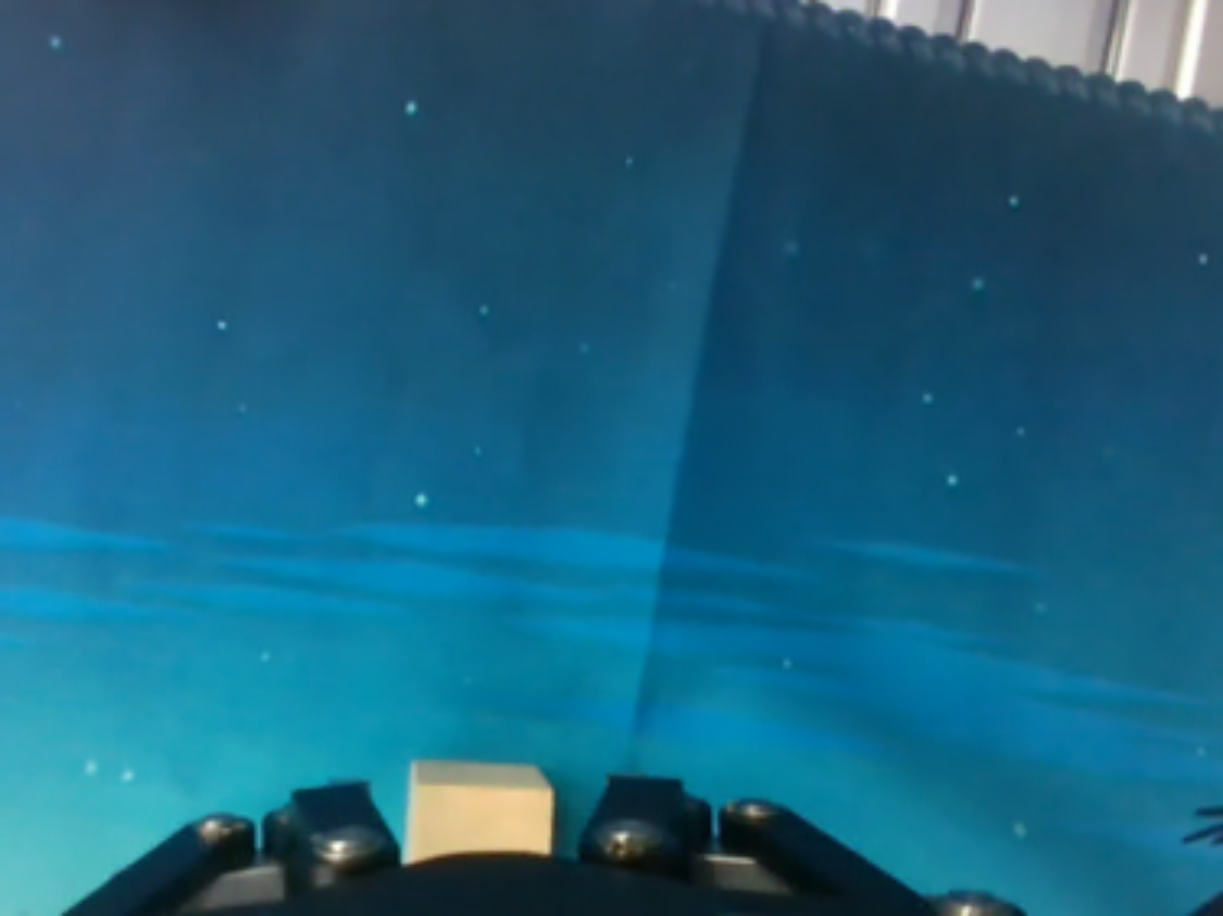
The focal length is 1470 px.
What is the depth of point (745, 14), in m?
0.363
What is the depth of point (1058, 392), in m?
0.364
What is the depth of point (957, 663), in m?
0.356
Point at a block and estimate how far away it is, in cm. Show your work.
Pixel: (481, 800)
Opposite edges: (409, 811), (552, 811)
Span in the image = 552 - 409 = 143 px
True span ~ 3.2 cm
Depth = focal length * true span / span in the image = 1470 * 3.2 / 143 = 32.9 cm
